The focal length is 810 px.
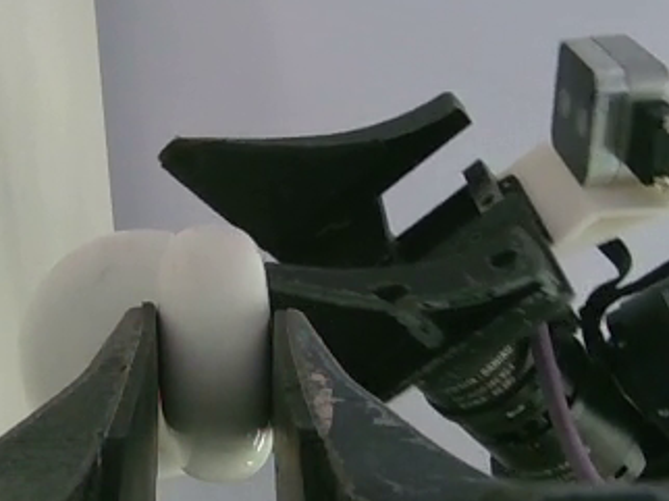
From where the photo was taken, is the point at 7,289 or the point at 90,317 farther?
the point at 7,289

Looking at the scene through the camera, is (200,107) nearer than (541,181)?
No

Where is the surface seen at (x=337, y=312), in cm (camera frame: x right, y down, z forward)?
(0.0, 1.8, 24.1)

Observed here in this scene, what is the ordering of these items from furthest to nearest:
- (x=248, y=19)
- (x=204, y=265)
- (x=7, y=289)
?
(x=248, y=19) → (x=7, y=289) → (x=204, y=265)

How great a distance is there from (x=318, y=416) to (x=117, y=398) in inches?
0.98

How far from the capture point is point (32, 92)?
1.641ft

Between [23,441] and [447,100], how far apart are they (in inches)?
10.62

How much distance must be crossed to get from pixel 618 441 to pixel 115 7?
0.642 meters

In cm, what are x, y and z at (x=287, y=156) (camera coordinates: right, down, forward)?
(-1.9, -3.8, 32.5)

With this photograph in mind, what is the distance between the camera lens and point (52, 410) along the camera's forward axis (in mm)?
94

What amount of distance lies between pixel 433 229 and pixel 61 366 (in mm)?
196

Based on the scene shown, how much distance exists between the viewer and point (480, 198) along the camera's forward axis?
11.99 inches

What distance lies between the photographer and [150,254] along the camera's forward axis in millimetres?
155

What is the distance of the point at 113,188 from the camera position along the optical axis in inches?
31.74

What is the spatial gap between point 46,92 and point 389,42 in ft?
1.249

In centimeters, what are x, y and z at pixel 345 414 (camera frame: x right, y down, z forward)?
(0.1, 1.9, 9.7)

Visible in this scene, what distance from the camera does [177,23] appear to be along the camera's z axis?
78.8 centimetres

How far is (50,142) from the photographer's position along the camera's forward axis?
21.35 inches

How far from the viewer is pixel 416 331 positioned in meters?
0.242

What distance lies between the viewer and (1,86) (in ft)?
1.432

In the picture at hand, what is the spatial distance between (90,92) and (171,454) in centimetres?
59.3

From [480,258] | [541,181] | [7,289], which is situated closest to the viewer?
[480,258]
